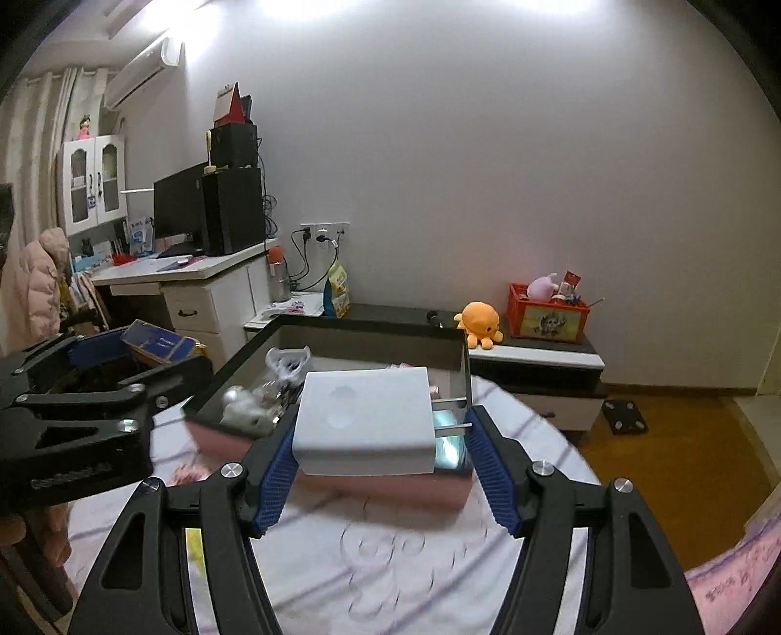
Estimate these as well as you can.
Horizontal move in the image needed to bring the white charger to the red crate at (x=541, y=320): right.
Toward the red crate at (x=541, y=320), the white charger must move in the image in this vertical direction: up.
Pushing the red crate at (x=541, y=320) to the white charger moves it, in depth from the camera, closer
